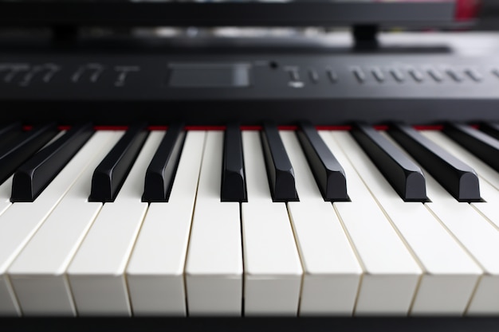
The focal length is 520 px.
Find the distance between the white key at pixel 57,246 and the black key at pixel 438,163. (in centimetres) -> 18.0
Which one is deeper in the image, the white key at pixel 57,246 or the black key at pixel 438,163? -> black key
